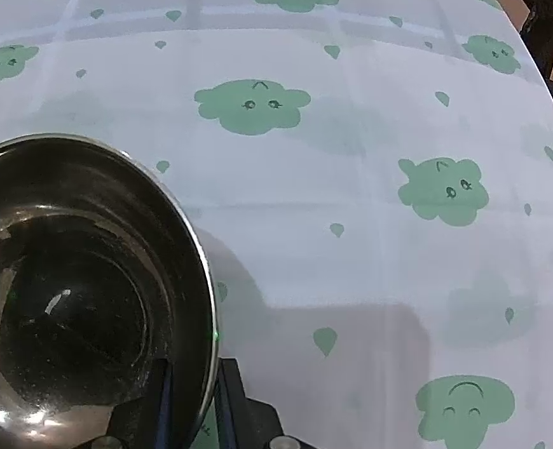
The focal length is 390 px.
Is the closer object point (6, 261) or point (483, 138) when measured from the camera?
point (6, 261)

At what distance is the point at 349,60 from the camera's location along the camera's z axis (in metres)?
0.256

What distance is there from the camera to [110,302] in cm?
13.2

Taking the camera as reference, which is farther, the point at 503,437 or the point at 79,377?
the point at 503,437

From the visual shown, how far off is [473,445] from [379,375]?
0.077m

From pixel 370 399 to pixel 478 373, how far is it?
69 millimetres

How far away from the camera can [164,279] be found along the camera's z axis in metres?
0.126

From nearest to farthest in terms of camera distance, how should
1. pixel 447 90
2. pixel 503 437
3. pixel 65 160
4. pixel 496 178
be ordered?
1. pixel 65 160
2. pixel 503 437
3. pixel 496 178
4. pixel 447 90

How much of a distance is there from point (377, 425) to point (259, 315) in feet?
0.274

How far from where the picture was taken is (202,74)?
0.239 m

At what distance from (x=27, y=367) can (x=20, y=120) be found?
0.178 metres

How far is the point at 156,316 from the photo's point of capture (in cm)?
12.9

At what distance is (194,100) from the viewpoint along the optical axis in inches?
9.06

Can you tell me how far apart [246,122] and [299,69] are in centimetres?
5.9

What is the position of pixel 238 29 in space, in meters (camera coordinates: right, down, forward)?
(-0.021, -0.142, 0.258)

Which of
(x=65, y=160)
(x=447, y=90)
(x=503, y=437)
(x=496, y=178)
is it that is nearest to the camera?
(x=65, y=160)

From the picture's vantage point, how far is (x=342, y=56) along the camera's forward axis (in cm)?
25.7

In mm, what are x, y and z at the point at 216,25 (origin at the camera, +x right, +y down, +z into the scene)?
(-36, -147, 259)

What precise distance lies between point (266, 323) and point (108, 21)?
0.252 meters

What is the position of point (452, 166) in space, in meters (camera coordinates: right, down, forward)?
(0.115, -0.039, 0.231)

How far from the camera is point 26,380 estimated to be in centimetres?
11.6

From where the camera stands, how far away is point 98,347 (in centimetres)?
12.8

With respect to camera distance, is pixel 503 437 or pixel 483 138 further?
pixel 483 138
